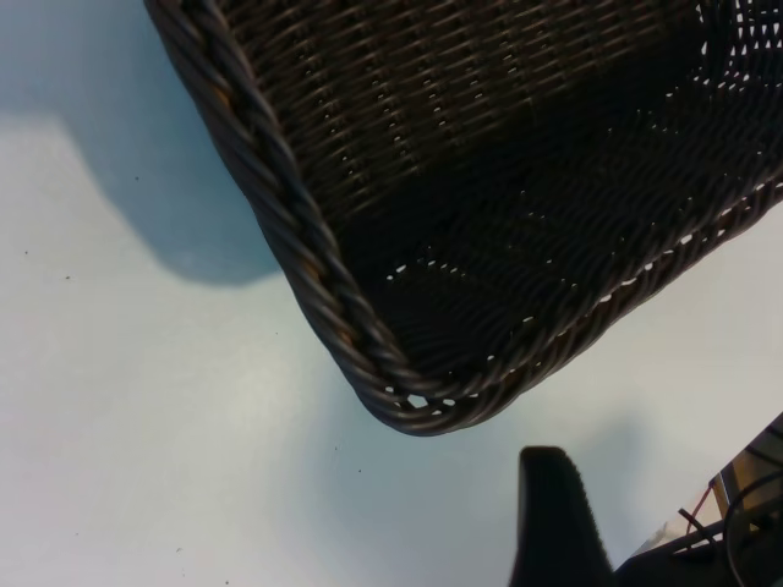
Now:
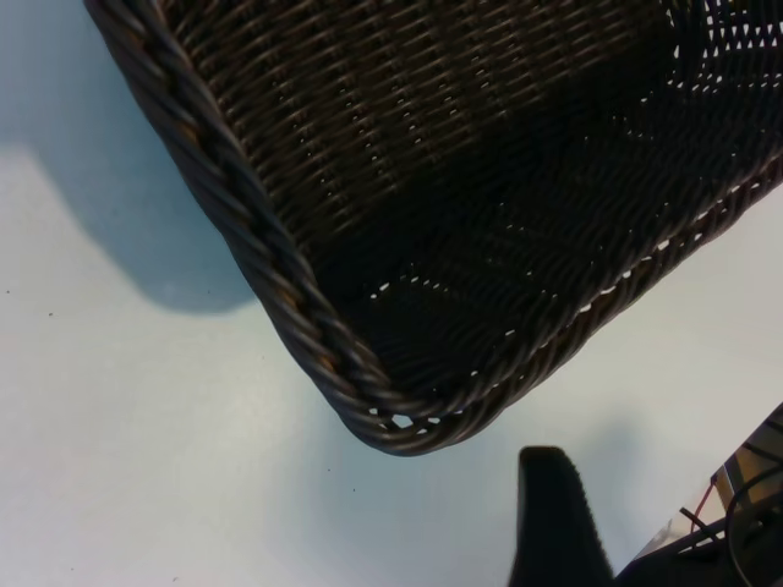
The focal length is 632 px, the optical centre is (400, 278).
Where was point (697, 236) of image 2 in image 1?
[721, 232]
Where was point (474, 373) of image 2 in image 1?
[490, 358]
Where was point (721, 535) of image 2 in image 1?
[718, 537]
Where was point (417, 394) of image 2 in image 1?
[434, 374]
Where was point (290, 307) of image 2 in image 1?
[313, 279]
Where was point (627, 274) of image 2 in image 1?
[648, 266]
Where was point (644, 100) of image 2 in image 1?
[669, 95]
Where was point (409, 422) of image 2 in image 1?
[424, 403]
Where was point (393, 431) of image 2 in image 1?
[408, 410]
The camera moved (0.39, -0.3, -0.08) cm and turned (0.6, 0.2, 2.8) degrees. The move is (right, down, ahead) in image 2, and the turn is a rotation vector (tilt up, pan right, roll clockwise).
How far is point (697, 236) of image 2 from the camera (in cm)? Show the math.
Match in image 1: (721, 232)
Lens distortion: small
With the camera's turn undone = (721, 232) rotated by (-0.6, -0.2, -2.8) degrees = (716, 223)
Parallax in x = 716 - 697 = 19 px
Pixels from centre = 716 - 400 = 316 px
Depth = (focal length · move right - pixels from centre · move ahead) / parallax = (632 · 0.39 - 316 · (-0.08)) / 19 = (246.48 - (-25.28)) / 19 = 271.76 / 19 = 14.3 cm
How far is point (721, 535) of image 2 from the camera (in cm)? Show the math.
Match in image 1: (718, 537)
Lens distortion: small
With the camera's turn undone = (718, 537) rotated by (-0.6, -0.2, -2.8) degrees = (729, 528)
Parallax in x = 729 - 721 = 8 px, too small to triangulate
Depth by eye ≈ 38.0 cm
